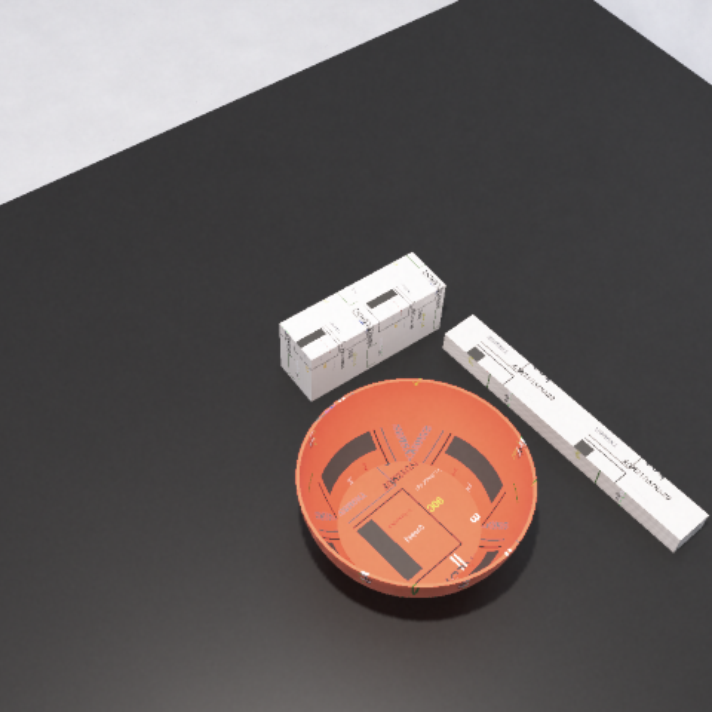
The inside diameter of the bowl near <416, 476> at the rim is 0.147 m.
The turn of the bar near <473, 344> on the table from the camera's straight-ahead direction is 44 degrees.
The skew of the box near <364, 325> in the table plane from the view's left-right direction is 36 degrees.
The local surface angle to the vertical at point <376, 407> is 16 degrees.
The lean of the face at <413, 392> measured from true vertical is 10 degrees.
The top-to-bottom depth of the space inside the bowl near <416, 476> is 0.061 m.
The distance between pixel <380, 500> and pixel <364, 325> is 0.125 m.
